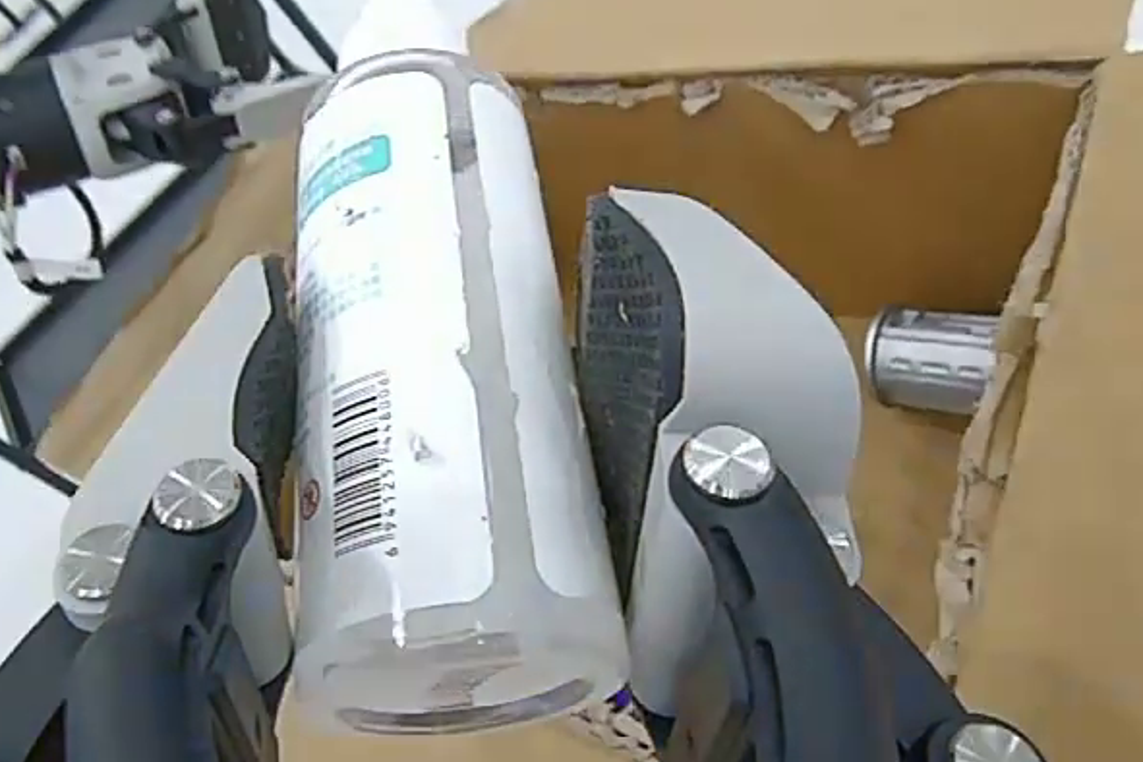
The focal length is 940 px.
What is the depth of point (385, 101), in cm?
13.5
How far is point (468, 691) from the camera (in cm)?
9.9
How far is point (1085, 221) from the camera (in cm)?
24.1
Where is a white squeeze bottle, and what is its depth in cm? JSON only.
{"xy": [453, 559], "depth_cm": 9.3}
